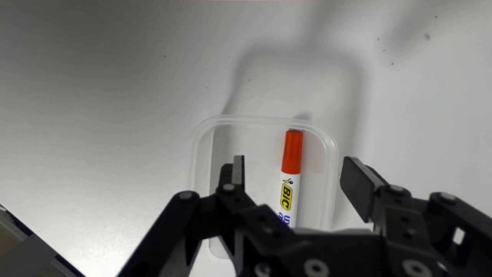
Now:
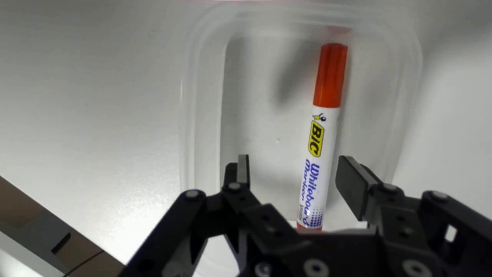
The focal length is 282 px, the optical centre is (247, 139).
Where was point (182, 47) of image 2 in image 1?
[187, 129]
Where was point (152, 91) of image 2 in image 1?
[161, 161]
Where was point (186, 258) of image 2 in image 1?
on the gripper
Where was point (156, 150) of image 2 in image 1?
[160, 206]
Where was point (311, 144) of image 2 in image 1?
[283, 201]
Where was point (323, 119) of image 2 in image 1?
[291, 182]
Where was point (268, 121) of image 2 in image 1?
[250, 183]
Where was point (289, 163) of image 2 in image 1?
hidden
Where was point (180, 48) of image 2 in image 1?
[185, 130]
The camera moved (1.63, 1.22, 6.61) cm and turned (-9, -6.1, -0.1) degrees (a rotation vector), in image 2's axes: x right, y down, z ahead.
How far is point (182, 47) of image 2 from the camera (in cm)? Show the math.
Same point in image 1: (187, 129)
Lens distortion: small
With the camera's turn undone = (187, 129) rotated by (9, 6.1, 0.1) degrees = (217, 84)
Disparity in y = 84 - 47 = 37 px
Pixels from centre = 84 - 139 = -55 px
Depth = (focal length * move down - pixels from centre * move ahead) / disparity = (282 * 1.22 - (-55) * 6.61) / 37 = (344.04 - (-363.55)) / 37 = 707.59 / 37 = 19.1 cm
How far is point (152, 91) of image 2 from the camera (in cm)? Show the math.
Same point in image 1: (161, 161)
Lens distortion: small
With the camera's turn undone = (161, 161) rotated by (9, 6.1, 0.1) degrees = (193, 116)
Disparity in x = 193 - 152 = 41 px
Pixels from centre = 193 - 247 = -54 px
Depth = (focal length * move right - pixels from centre * move ahead) / disparity = (282 * 1.63 - (-54) * 6.61) / 41 = (459.66 - (-356.94)) / 41 = 816.6 / 41 = 19.9 cm
